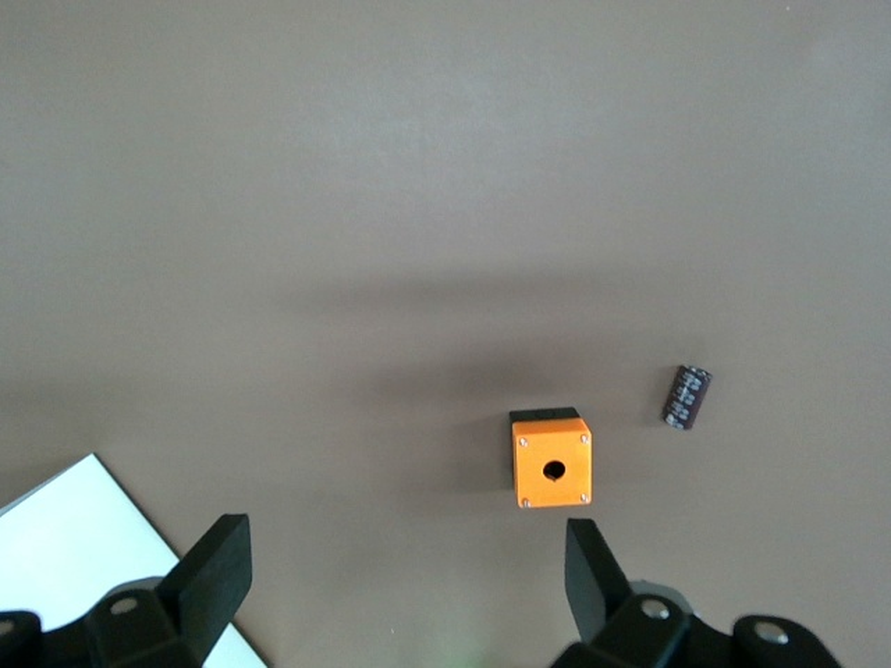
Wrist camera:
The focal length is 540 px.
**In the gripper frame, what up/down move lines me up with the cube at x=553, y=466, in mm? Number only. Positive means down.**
113

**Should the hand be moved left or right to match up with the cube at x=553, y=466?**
right

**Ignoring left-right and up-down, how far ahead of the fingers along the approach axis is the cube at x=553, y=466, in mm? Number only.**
360

